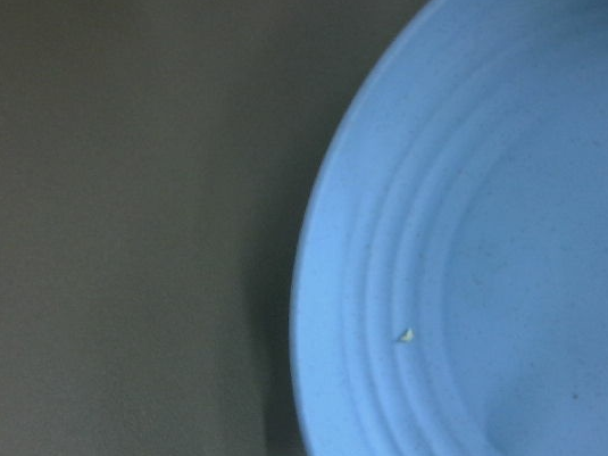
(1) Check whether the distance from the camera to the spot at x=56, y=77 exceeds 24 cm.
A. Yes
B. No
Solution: B.
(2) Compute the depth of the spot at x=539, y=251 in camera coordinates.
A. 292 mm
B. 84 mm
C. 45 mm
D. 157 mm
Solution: D.
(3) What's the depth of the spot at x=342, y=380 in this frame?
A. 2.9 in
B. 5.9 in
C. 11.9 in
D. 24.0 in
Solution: B.
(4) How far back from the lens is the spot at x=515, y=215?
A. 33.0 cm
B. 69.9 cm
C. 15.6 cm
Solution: C.
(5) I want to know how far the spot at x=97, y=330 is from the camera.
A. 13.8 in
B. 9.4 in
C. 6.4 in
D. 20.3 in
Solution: C.
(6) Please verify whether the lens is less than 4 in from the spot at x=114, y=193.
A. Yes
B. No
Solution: B.
